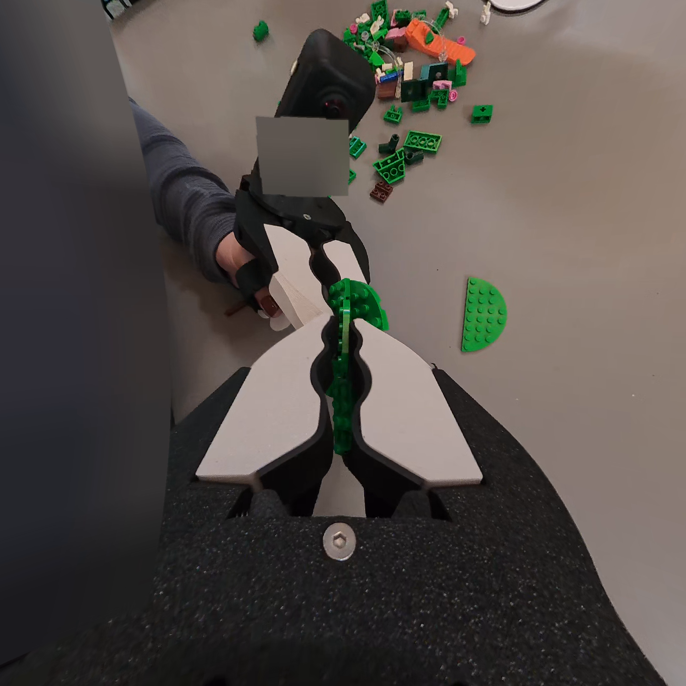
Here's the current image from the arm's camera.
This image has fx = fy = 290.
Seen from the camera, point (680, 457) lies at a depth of 20 centimeters.
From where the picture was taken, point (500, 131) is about 26 centimeters away.
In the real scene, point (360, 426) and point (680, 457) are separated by 27 centimeters, point to point.
